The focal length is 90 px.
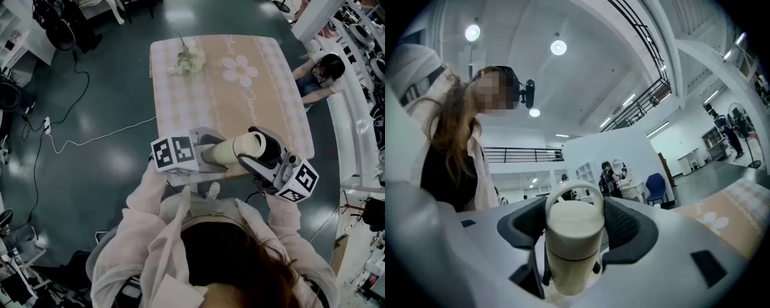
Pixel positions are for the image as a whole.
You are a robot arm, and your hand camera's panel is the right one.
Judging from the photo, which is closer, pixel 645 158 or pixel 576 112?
pixel 645 158

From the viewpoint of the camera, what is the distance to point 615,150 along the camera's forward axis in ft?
8.730

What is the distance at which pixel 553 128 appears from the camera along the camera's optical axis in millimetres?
6437

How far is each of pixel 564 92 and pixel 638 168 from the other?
501.8 centimetres

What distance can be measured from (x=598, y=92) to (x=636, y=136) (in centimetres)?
441.1

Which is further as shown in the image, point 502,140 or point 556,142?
point 556,142

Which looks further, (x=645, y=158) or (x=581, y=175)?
(x=581, y=175)

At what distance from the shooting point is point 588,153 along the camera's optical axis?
355.2cm

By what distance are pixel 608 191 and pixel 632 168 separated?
988 millimetres

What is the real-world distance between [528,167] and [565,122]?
13.342 ft

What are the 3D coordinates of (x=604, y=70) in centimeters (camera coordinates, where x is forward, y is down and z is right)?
(383.9, -444.7, 154.8)

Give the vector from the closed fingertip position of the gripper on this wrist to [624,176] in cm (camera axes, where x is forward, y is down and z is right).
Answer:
(222.9, 63.0, 136.4)

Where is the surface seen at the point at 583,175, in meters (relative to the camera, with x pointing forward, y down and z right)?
(3.487, 0.881, 0.312)

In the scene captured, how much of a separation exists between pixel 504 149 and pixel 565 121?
14.065 feet

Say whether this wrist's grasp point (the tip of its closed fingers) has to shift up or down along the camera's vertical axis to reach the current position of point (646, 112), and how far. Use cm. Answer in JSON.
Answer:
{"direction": "up", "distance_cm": 177.2}

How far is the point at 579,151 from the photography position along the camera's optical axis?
4009 mm

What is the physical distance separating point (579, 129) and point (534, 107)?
3.903 metres

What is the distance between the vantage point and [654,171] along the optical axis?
68.74 inches

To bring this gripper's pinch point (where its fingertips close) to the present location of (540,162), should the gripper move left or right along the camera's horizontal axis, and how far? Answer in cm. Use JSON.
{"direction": "left", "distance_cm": 180.7}

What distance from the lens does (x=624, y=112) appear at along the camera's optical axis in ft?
13.147

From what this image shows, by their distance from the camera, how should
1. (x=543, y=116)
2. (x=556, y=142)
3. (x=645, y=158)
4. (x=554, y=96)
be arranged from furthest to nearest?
(x=556, y=142) > (x=543, y=116) > (x=554, y=96) > (x=645, y=158)

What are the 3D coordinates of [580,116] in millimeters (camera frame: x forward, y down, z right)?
(6447, -2609, 367)

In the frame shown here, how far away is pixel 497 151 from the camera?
3.660 metres

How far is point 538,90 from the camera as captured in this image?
3.988 m

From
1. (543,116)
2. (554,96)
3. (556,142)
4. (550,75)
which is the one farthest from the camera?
(556,142)

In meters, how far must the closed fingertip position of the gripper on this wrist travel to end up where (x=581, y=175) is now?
3.619

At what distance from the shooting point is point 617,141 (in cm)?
263.4
